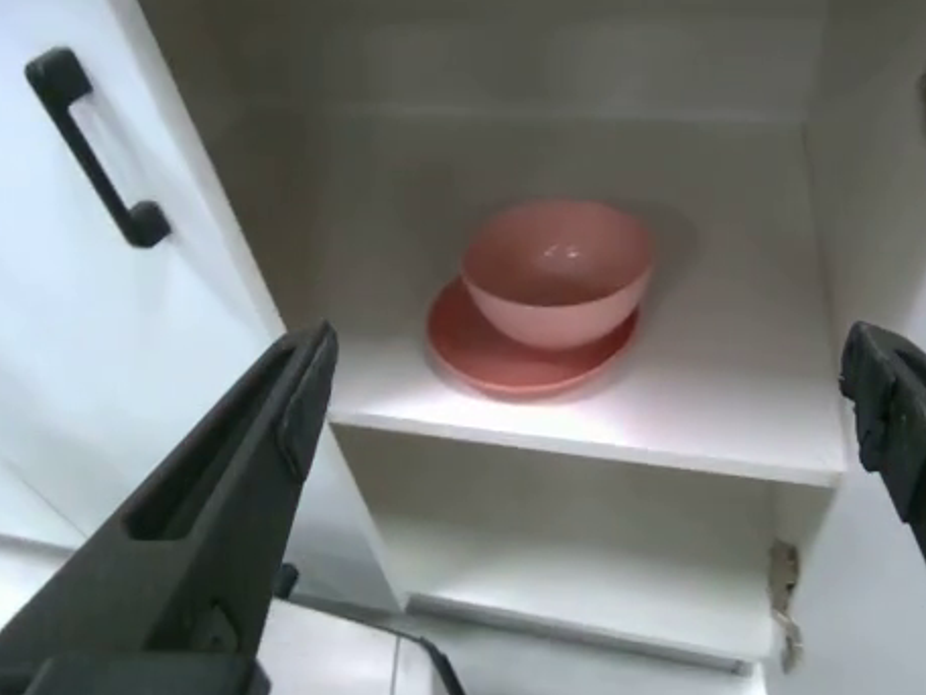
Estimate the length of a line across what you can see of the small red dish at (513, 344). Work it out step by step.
Actual size ≈ 14.3 cm
Edge pixels: (428, 329), (610, 361)
Size in pixels = √((610 - 428)² + (361 - 329)²) = 185 px
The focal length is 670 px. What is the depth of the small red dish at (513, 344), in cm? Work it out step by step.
Distance = focal length × actual size / size in pixels = 670 × 14.3 / 185 = 51.8 cm
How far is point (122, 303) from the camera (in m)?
0.39
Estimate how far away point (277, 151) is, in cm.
73.6
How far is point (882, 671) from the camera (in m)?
0.40
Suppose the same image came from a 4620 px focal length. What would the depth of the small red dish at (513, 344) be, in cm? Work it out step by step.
Distance = focal length × actual size / size in pixels = 4620 × 14.3 / 185 = 357.1 cm
